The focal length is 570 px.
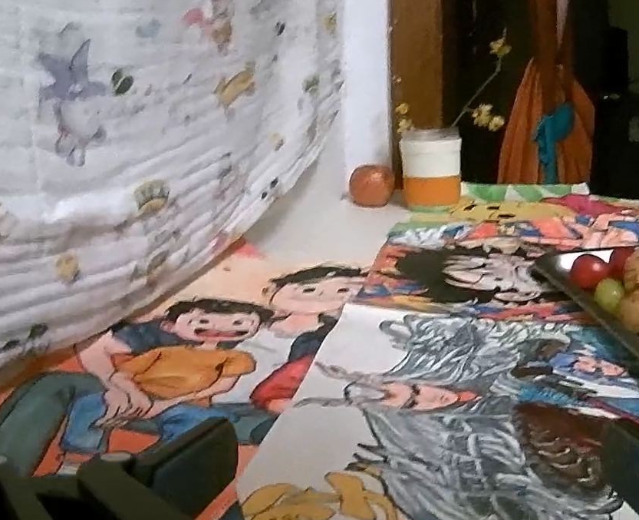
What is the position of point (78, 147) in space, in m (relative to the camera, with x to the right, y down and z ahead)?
(-0.129, -0.059, 0.279)

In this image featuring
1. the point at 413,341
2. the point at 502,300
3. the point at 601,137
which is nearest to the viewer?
the point at 413,341

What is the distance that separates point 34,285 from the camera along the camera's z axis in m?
0.257

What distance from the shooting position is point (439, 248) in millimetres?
554

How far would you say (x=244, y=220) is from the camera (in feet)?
1.593

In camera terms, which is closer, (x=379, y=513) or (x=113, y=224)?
(x=379, y=513)

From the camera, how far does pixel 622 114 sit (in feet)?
6.066

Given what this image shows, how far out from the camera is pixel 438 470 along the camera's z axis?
0.648 feet

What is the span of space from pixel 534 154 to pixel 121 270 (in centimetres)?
109.9

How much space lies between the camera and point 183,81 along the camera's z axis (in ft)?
1.187

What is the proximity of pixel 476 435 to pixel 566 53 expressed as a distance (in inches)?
51.90

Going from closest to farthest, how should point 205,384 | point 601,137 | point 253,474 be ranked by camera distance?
point 253,474
point 205,384
point 601,137

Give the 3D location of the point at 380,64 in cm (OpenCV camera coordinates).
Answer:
(8.4, -29.1, 80.8)

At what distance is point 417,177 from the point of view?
2.443 ft

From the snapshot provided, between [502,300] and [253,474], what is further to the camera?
[502,300]

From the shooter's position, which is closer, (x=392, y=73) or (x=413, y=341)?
(x=413, y=341)

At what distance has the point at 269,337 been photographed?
1.173ft

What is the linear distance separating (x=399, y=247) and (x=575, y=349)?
10.58 inches

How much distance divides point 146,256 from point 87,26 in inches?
5.58

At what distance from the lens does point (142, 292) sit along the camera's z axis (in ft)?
1.152

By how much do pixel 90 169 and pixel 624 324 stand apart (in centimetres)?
32.8

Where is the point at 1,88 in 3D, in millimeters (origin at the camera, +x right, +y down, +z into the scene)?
(-151, -79, 226)

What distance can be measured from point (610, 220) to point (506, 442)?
423 millimetres
